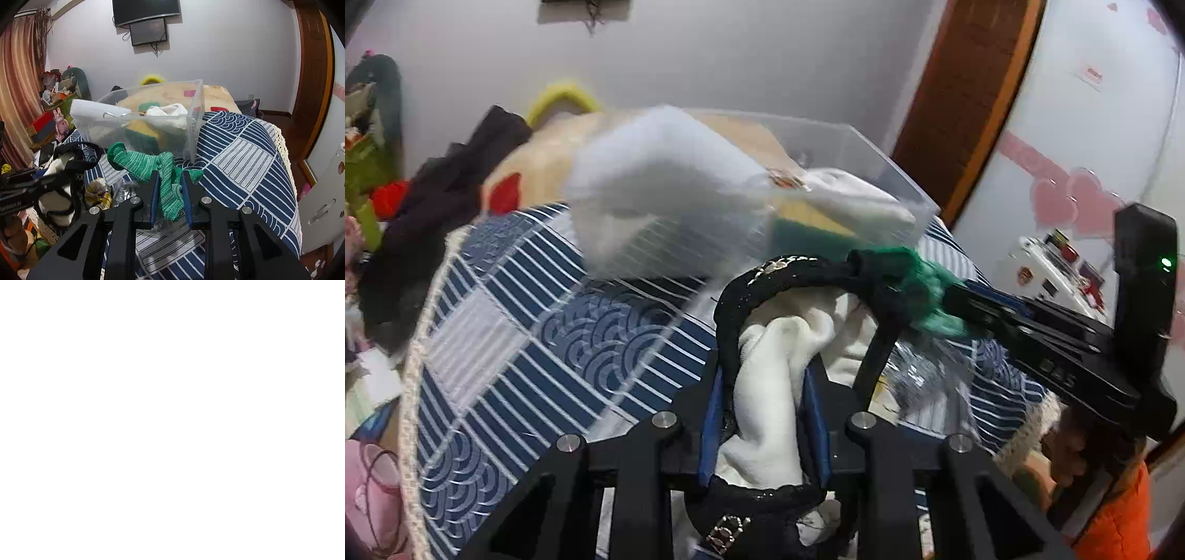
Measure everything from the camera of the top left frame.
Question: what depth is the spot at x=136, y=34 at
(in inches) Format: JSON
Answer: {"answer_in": 41.3}

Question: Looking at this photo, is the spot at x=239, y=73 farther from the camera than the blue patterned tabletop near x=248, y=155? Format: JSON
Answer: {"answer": true}

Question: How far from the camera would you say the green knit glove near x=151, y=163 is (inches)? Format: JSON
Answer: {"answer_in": 5.0}

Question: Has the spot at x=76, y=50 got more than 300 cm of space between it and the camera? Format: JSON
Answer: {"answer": false}

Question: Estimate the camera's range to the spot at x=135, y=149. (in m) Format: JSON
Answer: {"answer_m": 0.220}

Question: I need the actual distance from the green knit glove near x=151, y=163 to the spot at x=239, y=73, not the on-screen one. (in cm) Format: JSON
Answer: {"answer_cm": 170.0}

